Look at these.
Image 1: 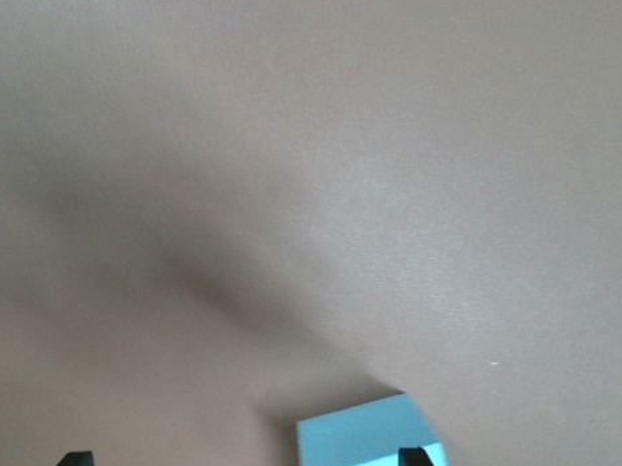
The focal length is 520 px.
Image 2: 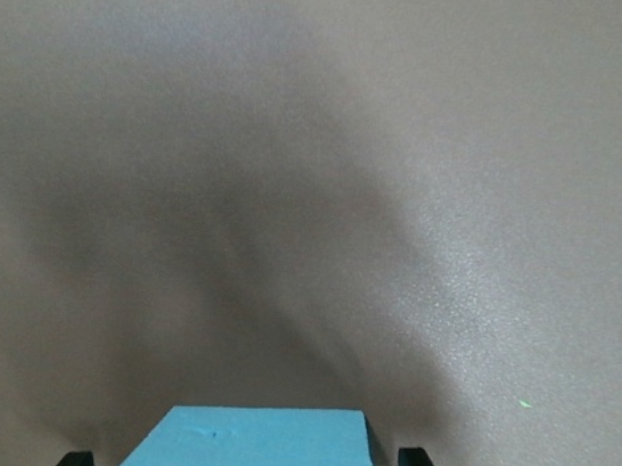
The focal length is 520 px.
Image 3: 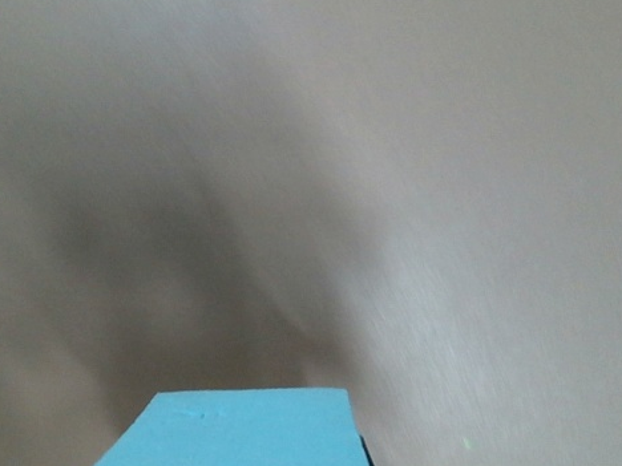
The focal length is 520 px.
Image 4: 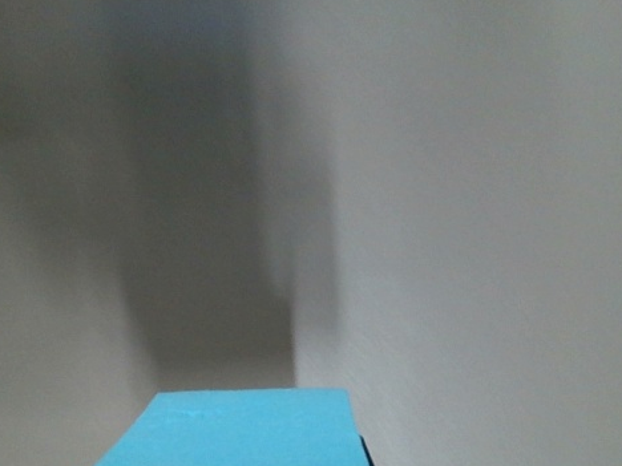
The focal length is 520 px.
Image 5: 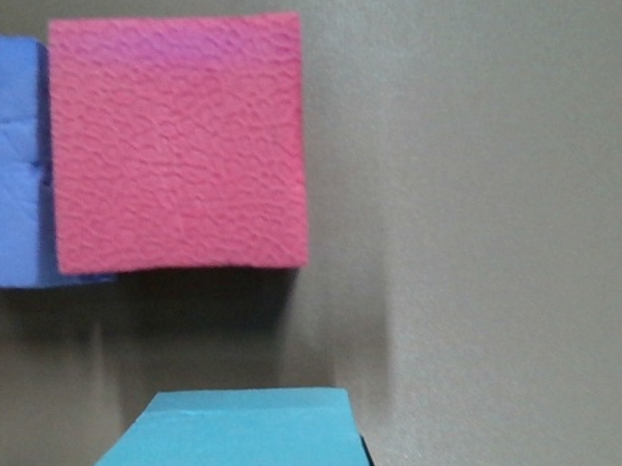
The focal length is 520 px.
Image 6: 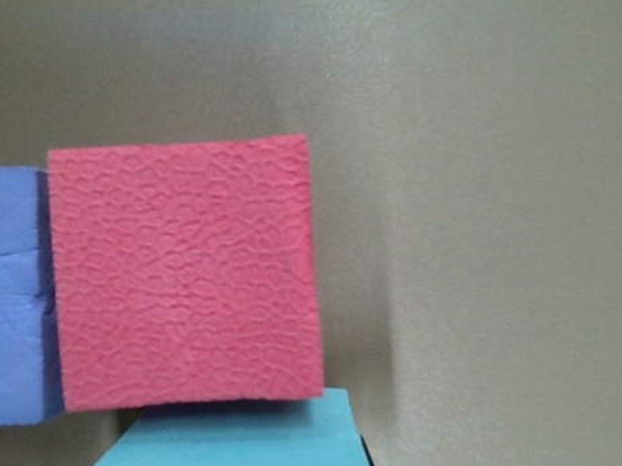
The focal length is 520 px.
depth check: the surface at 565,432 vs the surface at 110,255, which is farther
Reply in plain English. Ranking the surface at 565,432 and the surface at 110,255 by depth, the farther comes out as the surface at 565,432.
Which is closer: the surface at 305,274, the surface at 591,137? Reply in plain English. The surface at 305,274 and the surface at 591,137 differ in depth, and the closer of them is the surface at 305,274.
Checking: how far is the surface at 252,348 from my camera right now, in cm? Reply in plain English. The depth of the surface at 252,348 is 11.9 cm.
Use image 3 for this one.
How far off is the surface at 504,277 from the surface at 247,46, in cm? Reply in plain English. The direct distance between the surface at 247,46 and the surface at 504,277 works out to 13.1 cm.
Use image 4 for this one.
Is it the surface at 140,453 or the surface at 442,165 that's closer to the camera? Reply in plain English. Of the surface at 140,453 and the surface at 442,165, the lower depth value goes to the surface at 140,453.
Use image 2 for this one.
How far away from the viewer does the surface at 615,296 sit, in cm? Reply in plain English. The surface at 615,296 is at a depth of 15.3 cm.
